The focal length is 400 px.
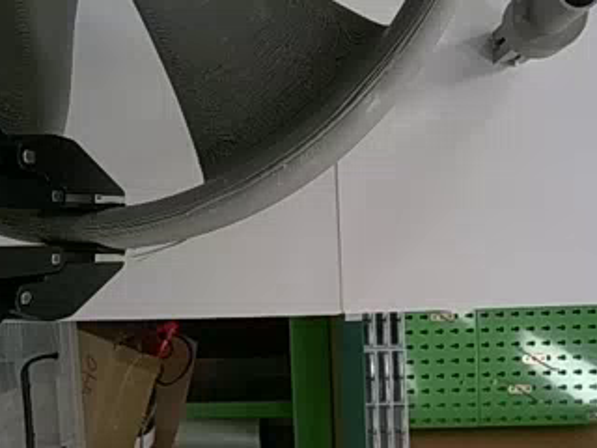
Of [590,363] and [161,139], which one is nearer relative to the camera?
[161,139]

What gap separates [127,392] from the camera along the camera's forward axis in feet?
2.556

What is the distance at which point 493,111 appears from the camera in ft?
1.503

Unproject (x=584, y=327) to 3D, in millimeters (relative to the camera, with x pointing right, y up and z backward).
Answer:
(923, -334, -1313)

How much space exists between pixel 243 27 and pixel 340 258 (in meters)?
0.346

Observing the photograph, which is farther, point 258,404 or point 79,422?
point 258,404

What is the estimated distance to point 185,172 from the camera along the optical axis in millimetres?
464

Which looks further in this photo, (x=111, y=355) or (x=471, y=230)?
(x=111, y=355)

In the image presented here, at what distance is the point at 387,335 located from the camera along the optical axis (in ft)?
3.846

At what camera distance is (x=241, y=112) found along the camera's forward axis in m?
0.145

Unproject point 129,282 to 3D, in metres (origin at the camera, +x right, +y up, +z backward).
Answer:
(-0.199, -0.069, -0.466)

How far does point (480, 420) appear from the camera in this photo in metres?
1.324

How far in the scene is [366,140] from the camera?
1.512 ft

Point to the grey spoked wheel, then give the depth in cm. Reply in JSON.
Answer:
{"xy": [290, 176], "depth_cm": 12.3}

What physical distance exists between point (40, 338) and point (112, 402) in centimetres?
19.0

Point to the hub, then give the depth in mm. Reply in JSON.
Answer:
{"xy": [541, 28], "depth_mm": 375}

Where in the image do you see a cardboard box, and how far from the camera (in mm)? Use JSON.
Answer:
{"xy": [112, 372], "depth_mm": 781}

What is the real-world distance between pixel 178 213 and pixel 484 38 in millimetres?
460

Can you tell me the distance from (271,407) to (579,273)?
0.982m

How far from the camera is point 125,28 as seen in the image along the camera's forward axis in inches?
18.17
